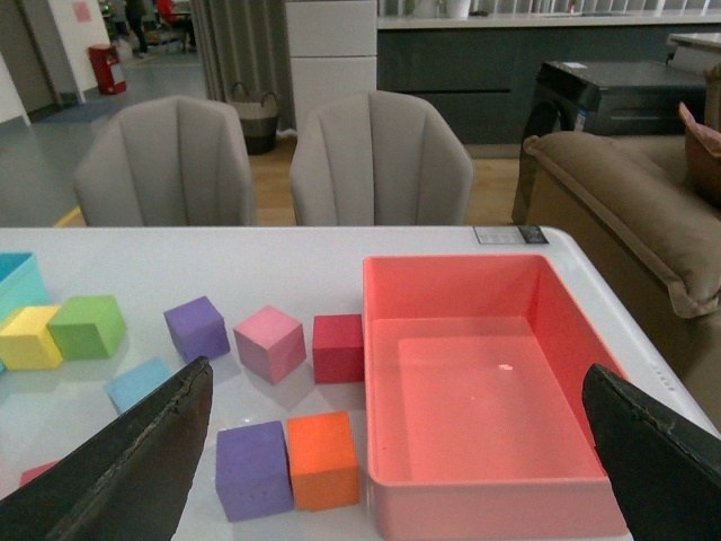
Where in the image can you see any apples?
This photo doesn't show any apples.
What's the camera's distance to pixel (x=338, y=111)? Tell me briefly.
Maybe 42 inches.
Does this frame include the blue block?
yes
